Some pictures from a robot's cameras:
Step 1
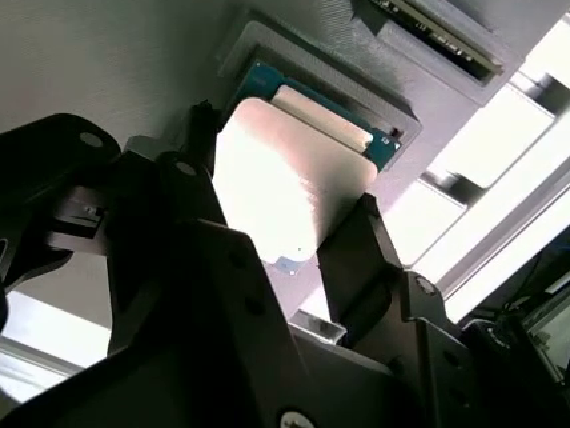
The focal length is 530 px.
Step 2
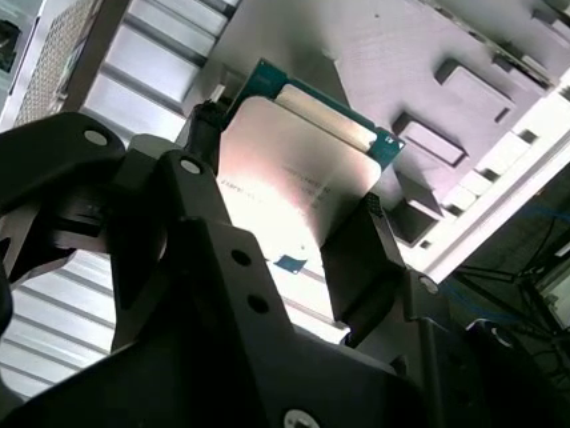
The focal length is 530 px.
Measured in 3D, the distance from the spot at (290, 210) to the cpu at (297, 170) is 1.2 centimeters.
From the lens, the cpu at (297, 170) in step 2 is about 15.5 centimeters away.
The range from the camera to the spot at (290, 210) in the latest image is 15.9 centimeters.
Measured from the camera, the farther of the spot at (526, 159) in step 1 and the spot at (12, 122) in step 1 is the spot at (526, 159) in step 1.
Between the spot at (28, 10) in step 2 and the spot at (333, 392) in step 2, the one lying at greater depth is the spot at (28, 10) in step 2.
